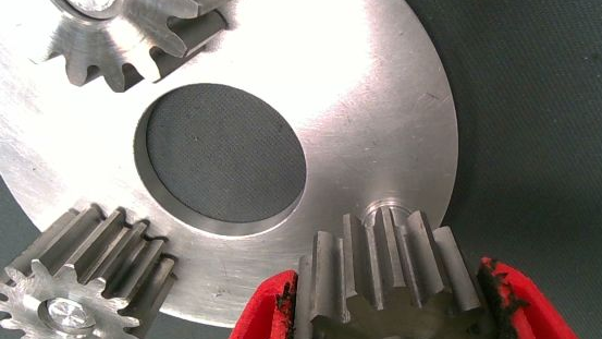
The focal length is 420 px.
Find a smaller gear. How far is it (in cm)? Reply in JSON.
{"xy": [85, 291], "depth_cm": 11.1}
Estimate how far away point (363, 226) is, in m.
0.10
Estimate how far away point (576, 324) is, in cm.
15.8
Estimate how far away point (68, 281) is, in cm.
10.9
